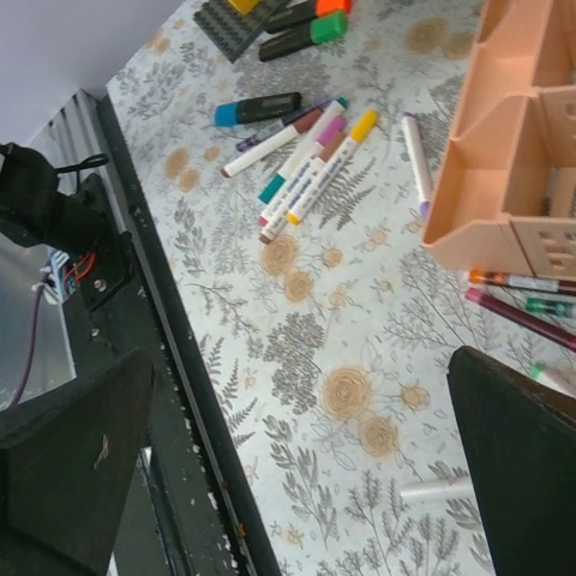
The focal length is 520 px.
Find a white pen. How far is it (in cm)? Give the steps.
Pixel: (311, 195)
Opposite edges: (290, 221), (375, 111)
Apparent size = sqrt((375 - 290)^2 + (221 - 111)^2) = 139 px
True size ≈ 12.3 cm
Depth = focal length * true size / apparent size = 520 * 12.3 / 139 = 46.0 cm
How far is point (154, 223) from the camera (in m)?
0.59
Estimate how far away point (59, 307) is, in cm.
63.3
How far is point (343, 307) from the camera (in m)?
0.42
